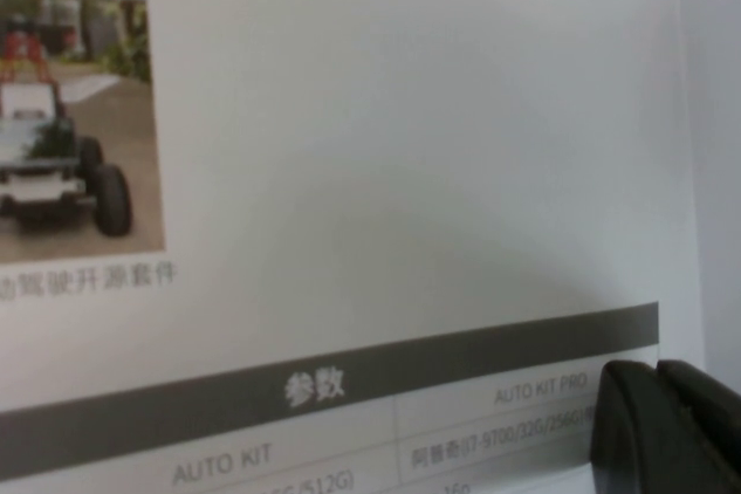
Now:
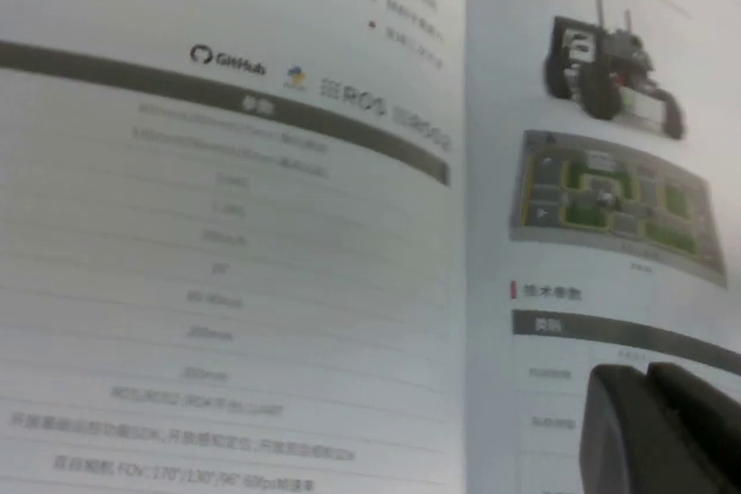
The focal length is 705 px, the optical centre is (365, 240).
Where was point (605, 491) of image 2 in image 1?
on the gripper
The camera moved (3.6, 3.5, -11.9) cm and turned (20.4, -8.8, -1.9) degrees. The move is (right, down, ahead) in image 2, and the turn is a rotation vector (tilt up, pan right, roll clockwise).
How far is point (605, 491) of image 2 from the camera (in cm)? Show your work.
In image 1: it moves with the camera, so can't triangulate
Estimated depth ~ 10.1 cm
